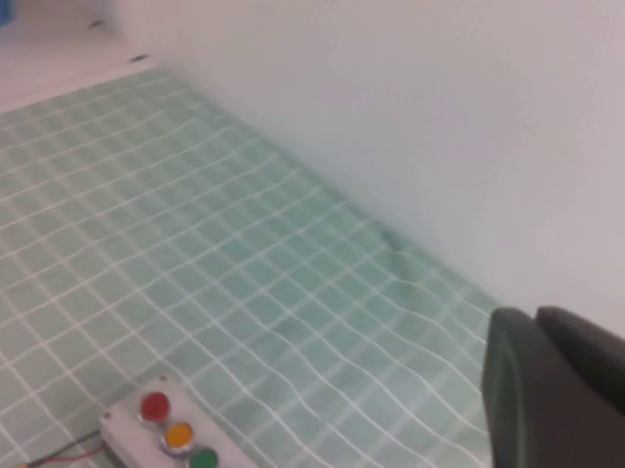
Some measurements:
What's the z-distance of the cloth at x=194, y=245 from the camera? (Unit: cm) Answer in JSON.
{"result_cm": 79.0}
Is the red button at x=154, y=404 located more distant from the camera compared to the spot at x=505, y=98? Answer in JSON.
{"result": false}
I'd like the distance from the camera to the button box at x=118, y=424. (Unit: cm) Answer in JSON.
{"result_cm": 52.2}
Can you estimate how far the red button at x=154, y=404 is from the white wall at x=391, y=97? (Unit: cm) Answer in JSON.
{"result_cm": 47.3}
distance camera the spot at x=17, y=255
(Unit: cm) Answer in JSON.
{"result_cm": 72.8}
